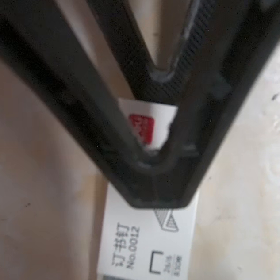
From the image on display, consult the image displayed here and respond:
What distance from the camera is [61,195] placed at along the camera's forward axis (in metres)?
0.115

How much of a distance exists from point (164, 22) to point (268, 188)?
0.225 ft

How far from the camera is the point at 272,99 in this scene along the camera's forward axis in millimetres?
109

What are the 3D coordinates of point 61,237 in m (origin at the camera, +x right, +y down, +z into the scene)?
(-0.029, 0.035, 0.114)

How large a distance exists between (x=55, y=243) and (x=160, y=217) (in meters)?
0.045

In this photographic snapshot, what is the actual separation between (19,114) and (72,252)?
5.3cm

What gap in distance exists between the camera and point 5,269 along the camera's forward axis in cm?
11.6

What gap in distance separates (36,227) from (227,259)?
0.074 m

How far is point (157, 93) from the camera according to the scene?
3.87 inches

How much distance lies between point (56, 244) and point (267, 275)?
0.265 feet

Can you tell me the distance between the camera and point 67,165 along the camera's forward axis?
4.55 inches

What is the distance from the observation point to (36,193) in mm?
116

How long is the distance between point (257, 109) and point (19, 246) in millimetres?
102

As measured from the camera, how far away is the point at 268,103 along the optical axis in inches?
4.28

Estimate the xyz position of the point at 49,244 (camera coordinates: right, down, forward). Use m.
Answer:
(-0.034, 0.038, 0.115)

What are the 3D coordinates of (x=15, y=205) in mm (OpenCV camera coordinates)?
(-47, 24, 117)

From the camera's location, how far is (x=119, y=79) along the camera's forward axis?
0.378ft

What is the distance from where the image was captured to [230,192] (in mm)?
108
